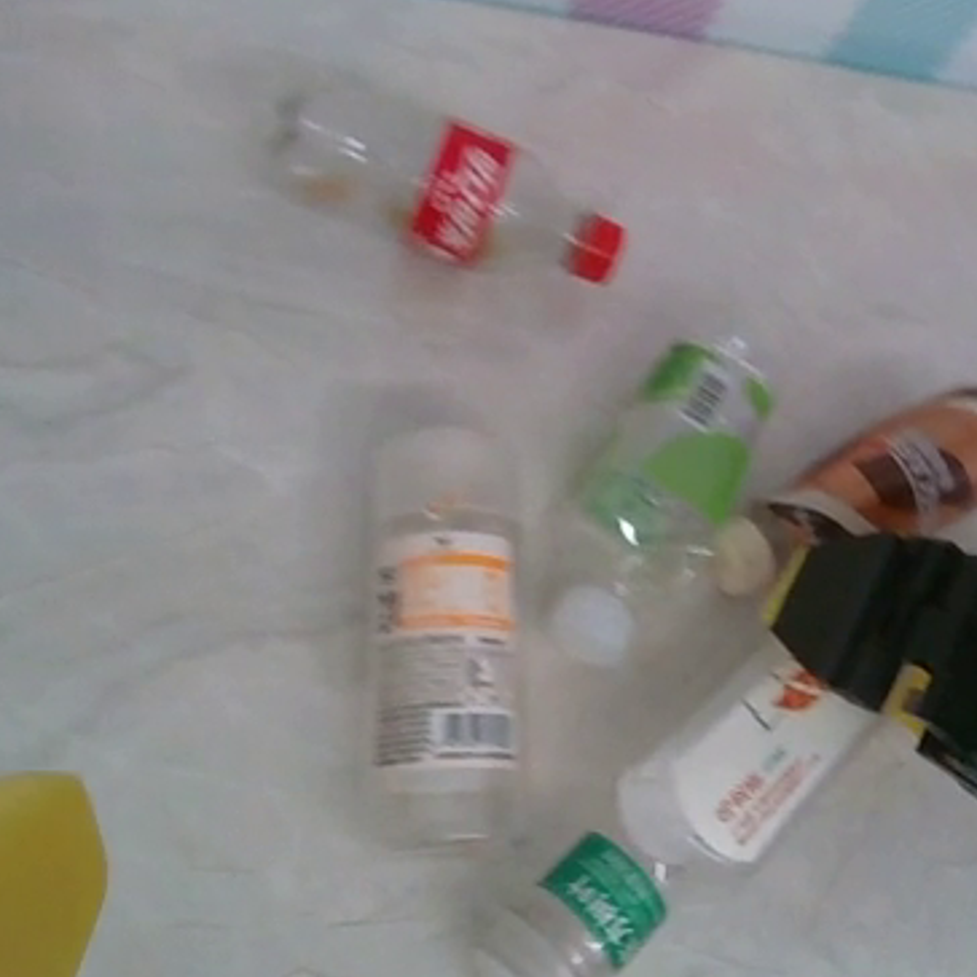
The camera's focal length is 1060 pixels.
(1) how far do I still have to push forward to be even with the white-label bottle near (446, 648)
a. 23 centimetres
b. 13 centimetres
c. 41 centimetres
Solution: a.
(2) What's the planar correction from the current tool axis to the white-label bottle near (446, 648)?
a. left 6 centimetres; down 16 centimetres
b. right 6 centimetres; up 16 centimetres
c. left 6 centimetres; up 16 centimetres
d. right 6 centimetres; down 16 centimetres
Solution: a.
